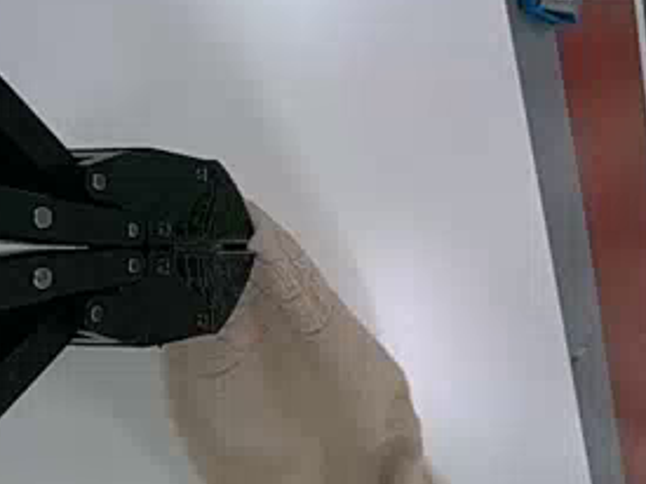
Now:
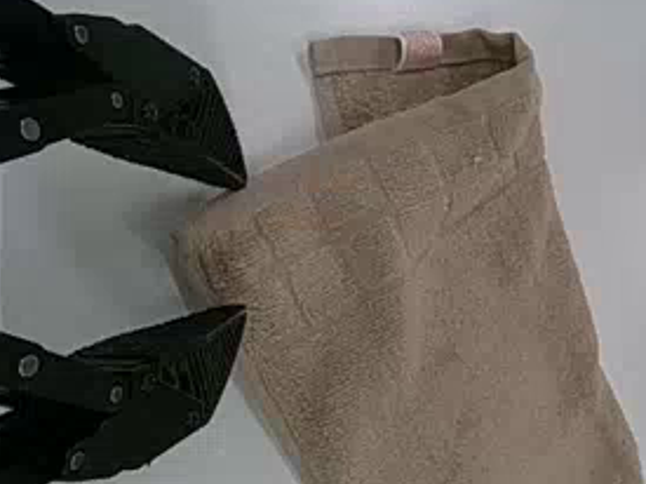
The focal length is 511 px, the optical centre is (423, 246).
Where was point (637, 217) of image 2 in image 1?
[422, 218]
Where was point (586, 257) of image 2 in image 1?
[370, 252]
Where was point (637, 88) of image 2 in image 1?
[425, 114]
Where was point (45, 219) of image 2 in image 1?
out of view
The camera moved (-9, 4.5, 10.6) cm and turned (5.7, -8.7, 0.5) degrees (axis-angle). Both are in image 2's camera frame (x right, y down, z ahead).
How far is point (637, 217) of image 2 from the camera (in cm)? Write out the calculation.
In image 1: (422, 218)
Lens distortion: small
Corrected for the turn = (422, 218) rotated by (-5.7, 8.7, -0.5) degrees = (500, 269)
Shift in x = 500 - 637 = -137 px
Pixels from centre = 500 - 423 = 77 px
Depth = (focal length · move right - pixels from centre · move ahead) / shift = (511 · (-9) - 77 · 10.6) / (-137) = (-4599 - 816.2) / (-137) = -5415.2 / (-137) = 39.5 cm
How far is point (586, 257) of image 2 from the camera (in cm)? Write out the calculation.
In image 1: (370, 252)
Lens distortion: small
Corrected for the turn = (370, 252) rotated by (-5.7, 8.7, -0.5) degrees = (448, 303)
Shift in x = 448 - 586 = -138 px
Pixels from centre = 448 - 423 = 25 px
Depth = (focal length · move right - pixels from centre · move ahead) / shift = (511 · (-9) - 25 · 10.6) / (-138) = (-4599 - 265) / (-138) = -4864 / (-138) = 35.2 cm
